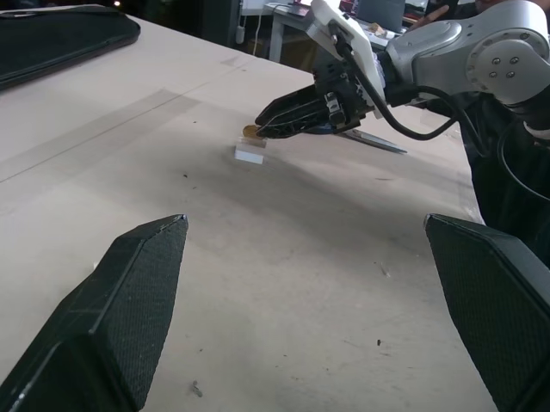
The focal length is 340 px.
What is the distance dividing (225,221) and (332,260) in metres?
0.087

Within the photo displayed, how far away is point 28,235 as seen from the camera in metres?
0.212

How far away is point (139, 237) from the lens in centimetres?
7.6

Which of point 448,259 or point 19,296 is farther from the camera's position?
point 19,296

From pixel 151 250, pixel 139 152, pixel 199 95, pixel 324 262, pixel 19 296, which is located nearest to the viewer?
pixel 151 250

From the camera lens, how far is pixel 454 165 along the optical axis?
0.443m

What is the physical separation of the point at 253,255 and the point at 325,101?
150 mm

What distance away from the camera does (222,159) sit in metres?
0.337

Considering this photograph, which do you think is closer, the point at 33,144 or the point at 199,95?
the point at 33,144

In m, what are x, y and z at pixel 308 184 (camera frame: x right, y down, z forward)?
(0.033, -0.021, 0.331)

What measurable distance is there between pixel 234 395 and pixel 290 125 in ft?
0.777

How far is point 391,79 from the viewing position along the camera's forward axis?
11.41 inches

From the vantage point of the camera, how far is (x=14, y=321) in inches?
6.63

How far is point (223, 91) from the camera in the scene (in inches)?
19.04

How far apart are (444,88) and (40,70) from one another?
41.4 cm

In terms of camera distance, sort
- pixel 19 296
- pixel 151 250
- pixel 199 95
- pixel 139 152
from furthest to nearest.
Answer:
pixel 199 95 > pixel 139 152 > pixel 19 296 > pixel 151 250

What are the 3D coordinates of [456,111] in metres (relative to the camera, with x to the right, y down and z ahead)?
(0.161, -0.084, 0.298)

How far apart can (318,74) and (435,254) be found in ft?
0.764

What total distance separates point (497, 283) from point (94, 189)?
269 mm

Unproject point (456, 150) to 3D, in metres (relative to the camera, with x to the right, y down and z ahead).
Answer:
(0.263, -0.081, 0.487)

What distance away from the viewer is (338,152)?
0.406m

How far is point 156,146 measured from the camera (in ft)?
1.083
